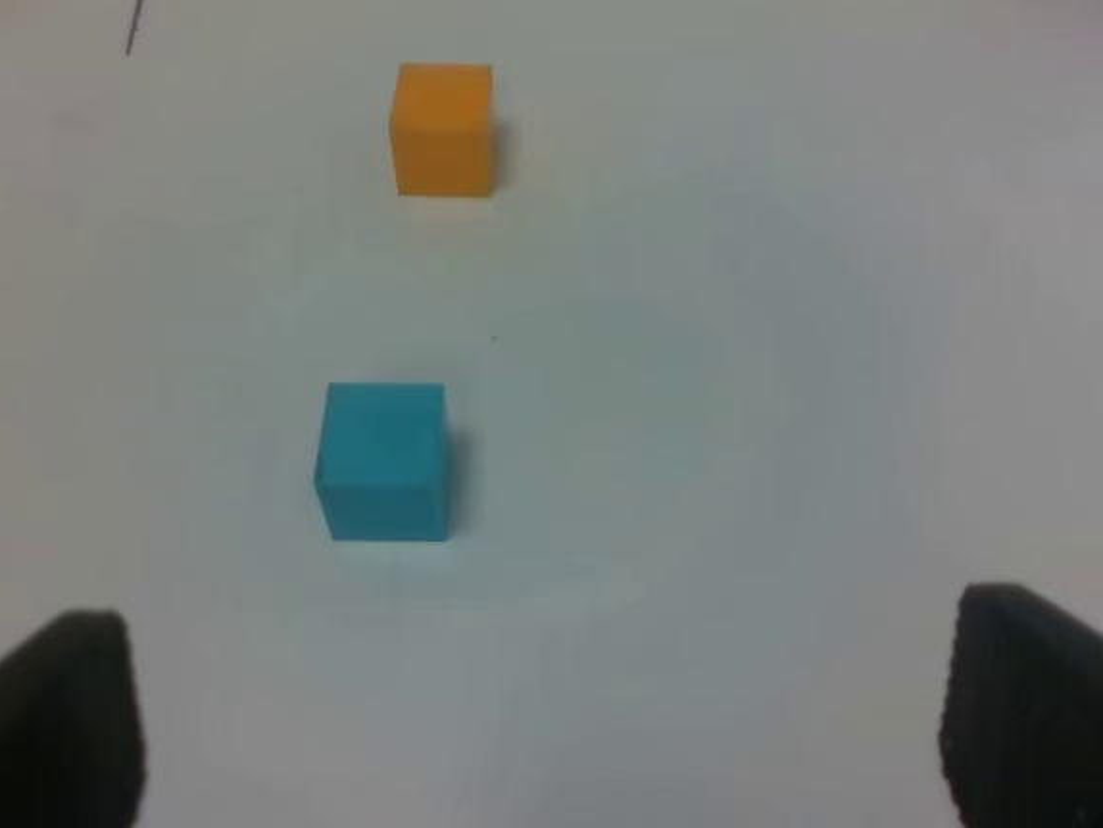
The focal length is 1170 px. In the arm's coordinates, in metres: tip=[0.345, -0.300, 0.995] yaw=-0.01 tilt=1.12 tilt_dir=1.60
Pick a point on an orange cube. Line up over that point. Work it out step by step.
Orange cube: at (444, 131)
Where the gripper would land: below the picture
Offset right in the picture ≈ -0.025 m
Offset up in the picture ≈ 0.329 m
Picture right, in the arm's axes = (cos(yaw), sin(yaw)) = (cos(-0.01), sin(-0.01)) = (1.000, -0.010)
Picture up, in the arm's axes = (-sin(yaw), cos(yaw)) = (0.010, 1.000)
Move = offset right * picture right + offset up * picture up = -0.025 * (1.000, -0.010) + 0.329 * (0.010, 1.000) = (-0.022, 0.329) m
Goal = tip + move = (0.345, -0.300) + (-0.022, 0.329) = (0.323, 0.029) m
Distance to move = sqrt((-0.022)^2 + 0.329^2) = 0.330 m
Lined up to begin with (within 0.02 m)? 0.330 >= 0.02, so no
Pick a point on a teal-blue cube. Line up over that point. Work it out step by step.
Teal-blue cube: at (383, 460)
Where the gripper would land: below the picture
Offset right in the picture ≈ -0.045 m
Offset up in the picture ≈ 0.170 m
Picture right, in the arm's axes = (cos(yaw), sin(yaw)) = (cos(-0.01), sin(-0.01)) = (1.000, -0.010)
Picture up, in the arm's axes = (-sin(yaw), cos(yaw)) = (0.010, 1.000)
Move = offset right * picture right + offset up * picture up = -0.045 * (1.000, -0.010) + 0.170 * (0.010, 1.000) = (-0.043, 0.170) m
Goal = tip + move = (0.345, -0.300) + (-0.043, 0.170) = (0.302, -0.130) m
Distance to move = sqrt((-0.043)^2 + 0.170^2) = 0.175 m
Lined up to begin with (within 0.02 m)? 0.175 >= 0.02, so no
